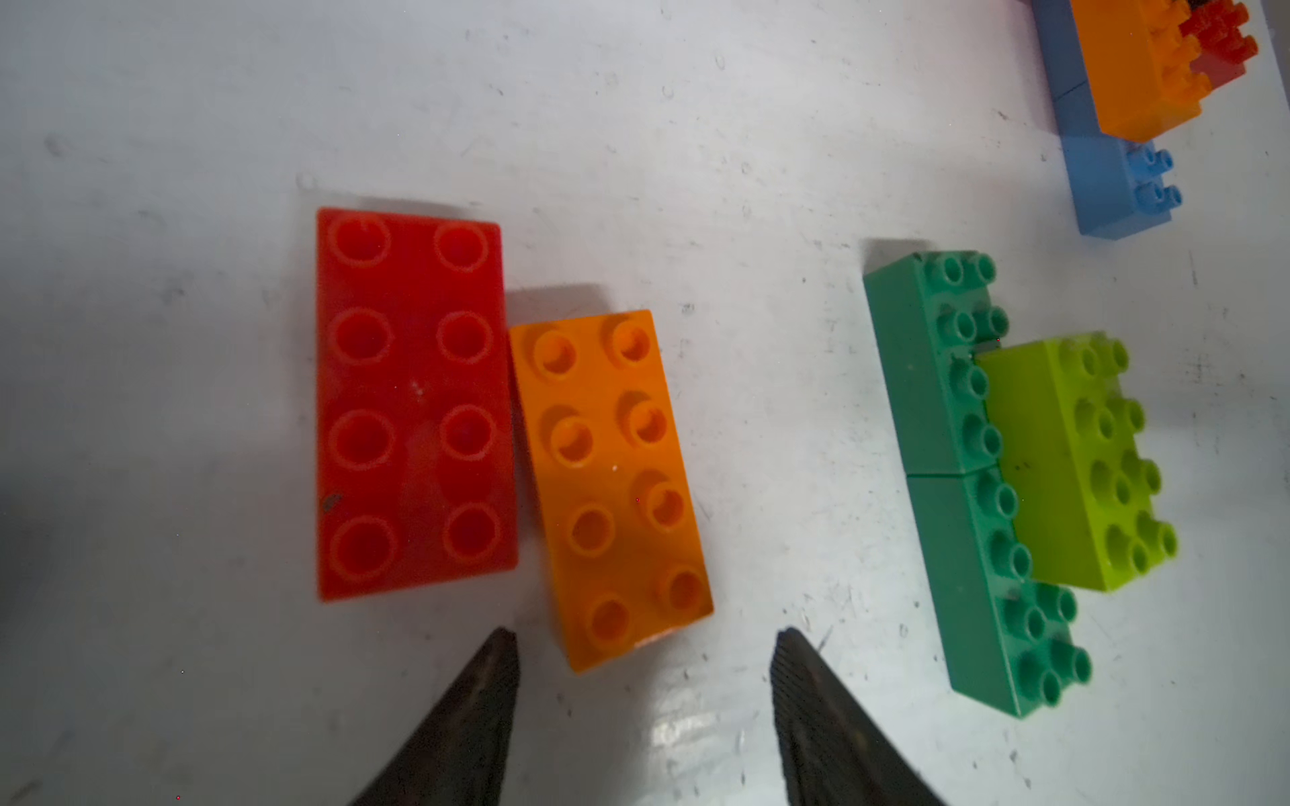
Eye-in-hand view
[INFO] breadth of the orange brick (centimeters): 3.1
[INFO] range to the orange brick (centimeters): 9.1
